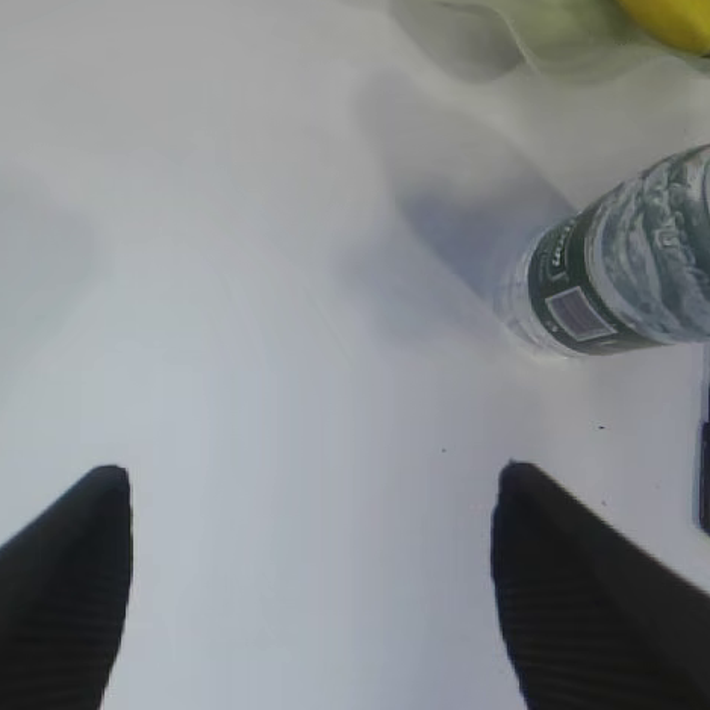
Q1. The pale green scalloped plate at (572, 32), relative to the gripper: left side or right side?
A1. Right, that's it.

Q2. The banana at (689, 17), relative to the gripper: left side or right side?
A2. Right, that's it.

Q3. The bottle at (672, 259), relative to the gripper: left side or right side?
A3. Right, that's it.

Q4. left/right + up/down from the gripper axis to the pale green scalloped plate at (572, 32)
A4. Go 12.6 centimetres right and 7.4 centimetres up.

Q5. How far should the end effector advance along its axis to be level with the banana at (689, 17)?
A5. Roughly 23.5 centimetres.

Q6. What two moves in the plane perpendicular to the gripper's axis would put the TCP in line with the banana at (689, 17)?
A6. Move the gripper 15.8 centimetres right and 7.9 centimetres up.

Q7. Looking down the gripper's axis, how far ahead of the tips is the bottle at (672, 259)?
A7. The bottle at (672, 259): 11.0 centimetres.

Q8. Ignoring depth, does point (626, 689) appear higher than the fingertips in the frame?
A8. No.

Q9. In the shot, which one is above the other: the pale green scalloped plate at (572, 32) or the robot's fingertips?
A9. In the shot, the pale green scalloped plate at (572, 32) is above the robot's fingertips.

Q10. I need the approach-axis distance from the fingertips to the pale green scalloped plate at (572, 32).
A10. Approximately 28.0 centimetres.

